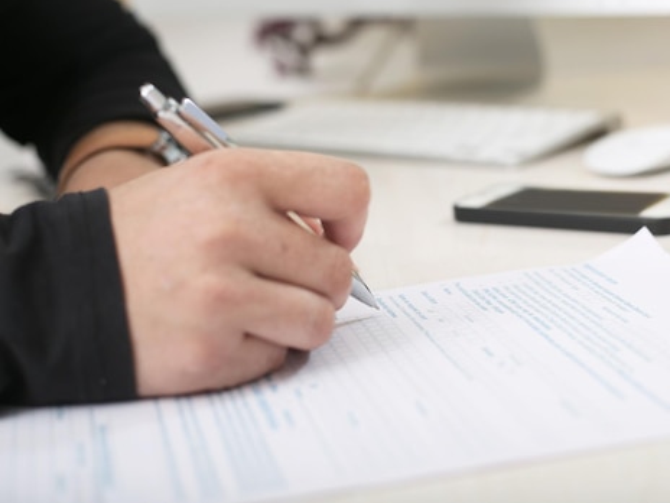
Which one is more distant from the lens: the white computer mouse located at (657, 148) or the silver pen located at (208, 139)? white computer mouse
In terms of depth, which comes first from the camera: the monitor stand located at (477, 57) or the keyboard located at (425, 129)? keyboard
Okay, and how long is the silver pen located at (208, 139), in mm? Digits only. 143
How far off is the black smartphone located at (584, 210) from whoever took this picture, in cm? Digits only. 83.6
